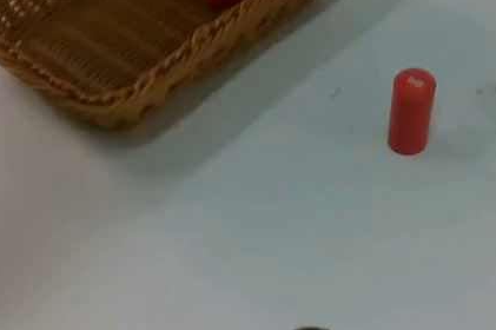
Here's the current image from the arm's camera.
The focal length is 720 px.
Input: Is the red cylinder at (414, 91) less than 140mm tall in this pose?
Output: Yes
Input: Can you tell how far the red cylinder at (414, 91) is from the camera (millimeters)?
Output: Approximately 474mm.
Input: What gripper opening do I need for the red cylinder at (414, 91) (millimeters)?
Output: About 26mm, judging by the image.
